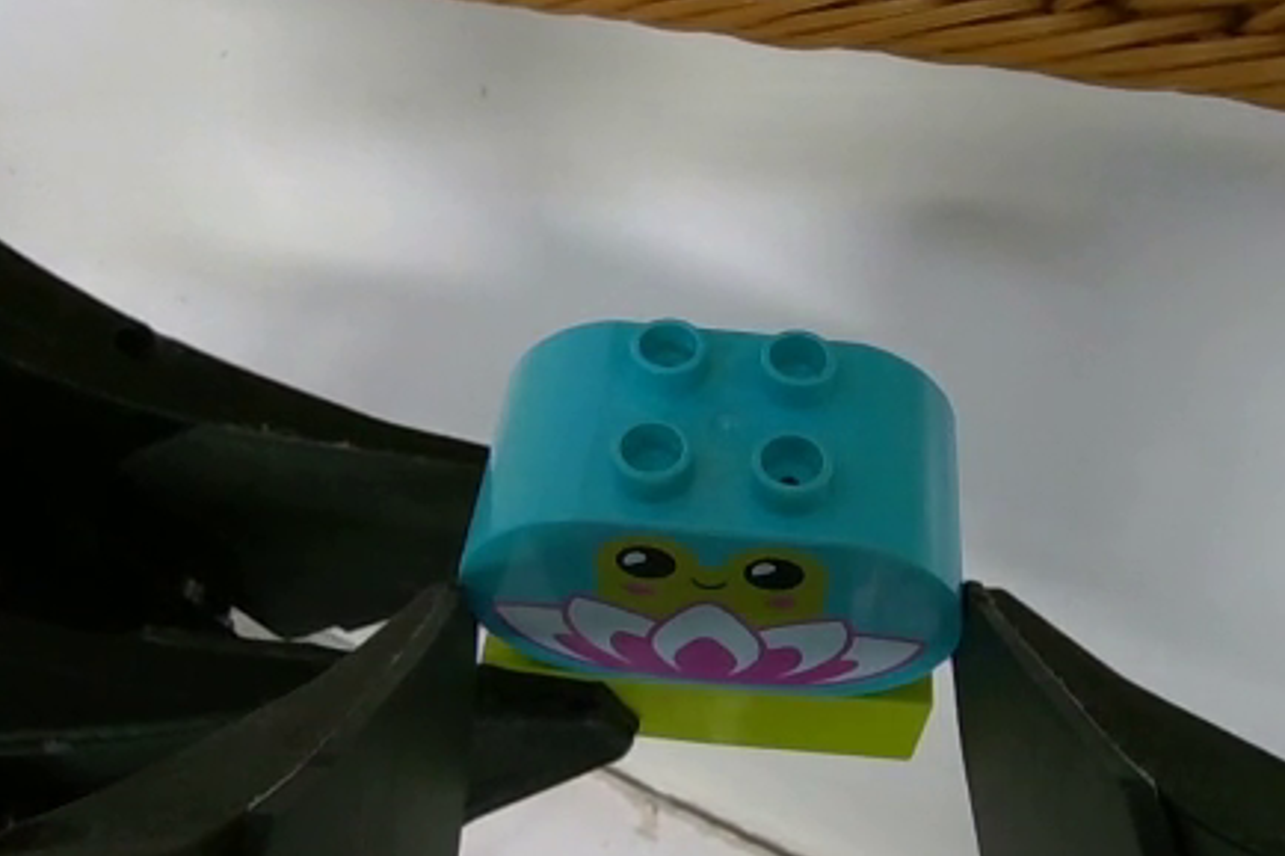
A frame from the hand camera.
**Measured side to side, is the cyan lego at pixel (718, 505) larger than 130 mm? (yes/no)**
No.

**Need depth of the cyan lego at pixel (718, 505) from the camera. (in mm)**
134 mm.

